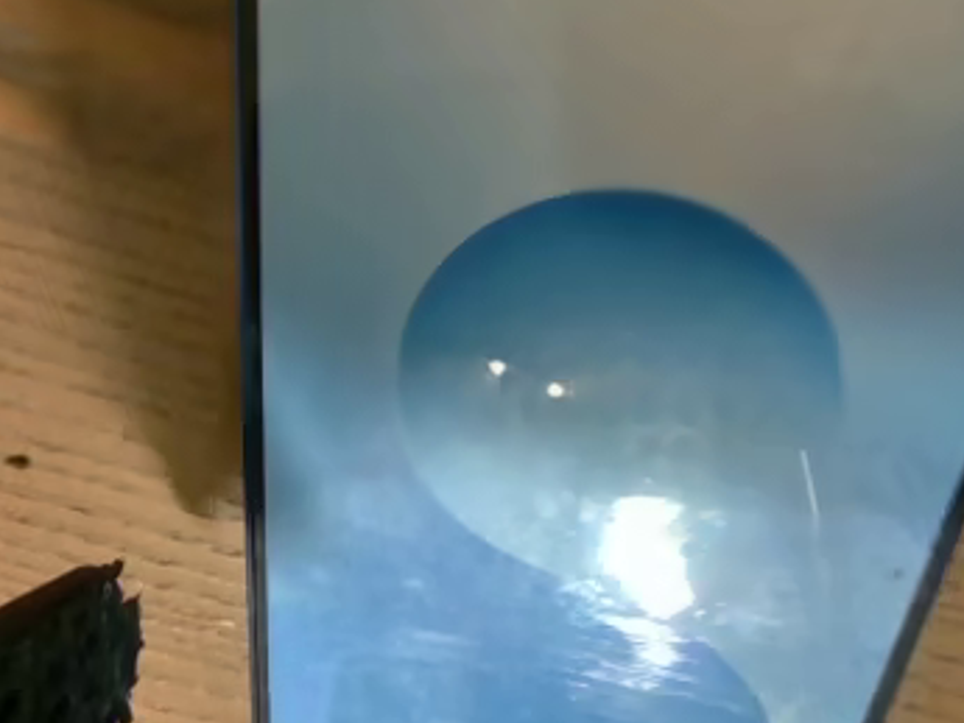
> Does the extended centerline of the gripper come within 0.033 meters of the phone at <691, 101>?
No
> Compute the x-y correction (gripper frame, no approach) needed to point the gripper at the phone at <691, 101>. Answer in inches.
0.4 inches right, 2.1 inches up
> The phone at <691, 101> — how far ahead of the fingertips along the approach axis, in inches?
0.3 inches
